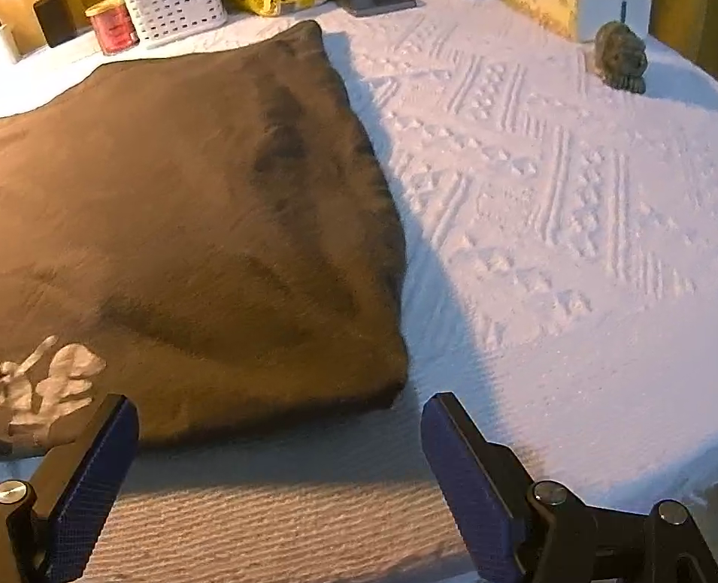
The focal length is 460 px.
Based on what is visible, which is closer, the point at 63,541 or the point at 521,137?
the point at 63,541

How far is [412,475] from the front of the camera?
0.13 meters

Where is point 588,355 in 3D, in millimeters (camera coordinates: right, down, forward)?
(81, 22, 146)

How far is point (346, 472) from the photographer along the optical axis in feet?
0.43

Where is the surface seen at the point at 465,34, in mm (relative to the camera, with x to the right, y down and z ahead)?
(91, -198, 318)

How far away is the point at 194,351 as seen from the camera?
155 mm

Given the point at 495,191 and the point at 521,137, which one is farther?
the point at 521,137

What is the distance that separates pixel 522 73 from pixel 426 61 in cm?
6.8

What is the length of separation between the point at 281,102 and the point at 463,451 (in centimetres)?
22.2

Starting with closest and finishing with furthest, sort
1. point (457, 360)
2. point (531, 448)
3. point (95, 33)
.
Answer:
1. point (531, 448)
2. point (457, 360)
3. point (95, 33)

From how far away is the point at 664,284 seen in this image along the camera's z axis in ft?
0.52

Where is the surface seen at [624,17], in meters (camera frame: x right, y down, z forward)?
(0.231, -0.216, 0.287)

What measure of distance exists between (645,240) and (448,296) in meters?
0.10

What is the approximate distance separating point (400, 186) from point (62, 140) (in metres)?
0.26

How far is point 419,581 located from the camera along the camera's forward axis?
0.372 ft

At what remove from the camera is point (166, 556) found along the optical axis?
0.12 m

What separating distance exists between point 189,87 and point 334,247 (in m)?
0.20

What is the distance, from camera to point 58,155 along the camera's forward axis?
0.27 metres

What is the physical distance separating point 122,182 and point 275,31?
0.23m

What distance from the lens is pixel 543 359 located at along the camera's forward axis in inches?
5.82

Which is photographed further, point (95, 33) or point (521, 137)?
point (95, 33)

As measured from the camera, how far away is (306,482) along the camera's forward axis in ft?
0.43

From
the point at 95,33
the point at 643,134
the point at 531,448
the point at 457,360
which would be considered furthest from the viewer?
the point at 95,33
